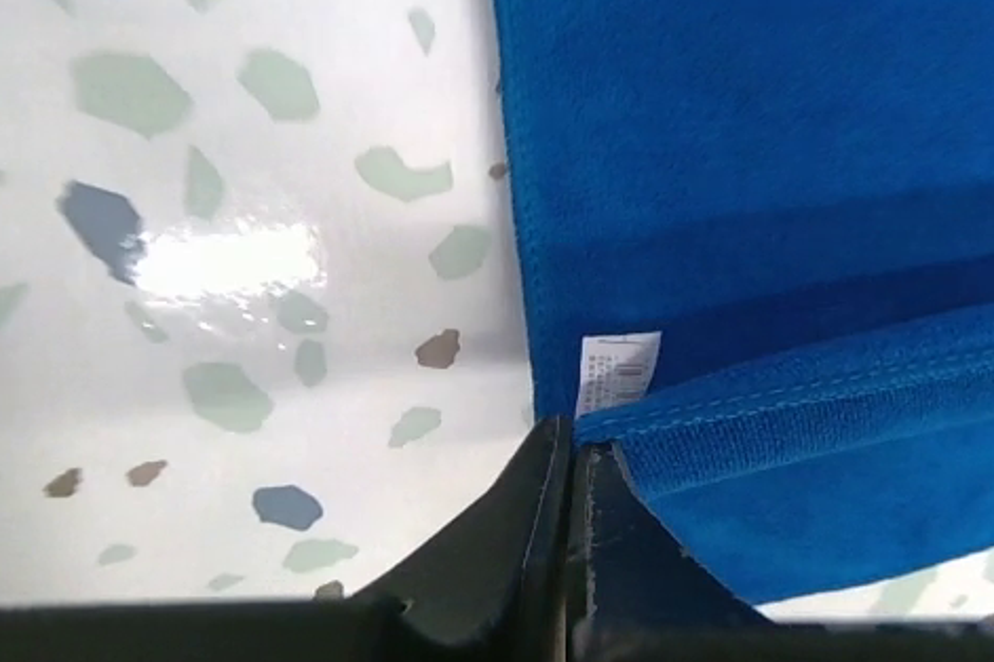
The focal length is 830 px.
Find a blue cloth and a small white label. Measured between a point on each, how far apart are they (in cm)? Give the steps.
Blue cloth: pixel (893, 76), depth ≈ 18.0 cm
Small white label: pixel (617, 361), depth ≈ 19.0 cm
Offset across the image ≈ 8.8 cm
Depth offset = 19.0 - 18.0 = 1.0 cm
Straight-line distance = √(offset across the image² + depth offset²) = √(8.8² + 1.0²) = 8.9 cm
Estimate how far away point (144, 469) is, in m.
0.180
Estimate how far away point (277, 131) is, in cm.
16.1
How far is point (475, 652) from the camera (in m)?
0.044
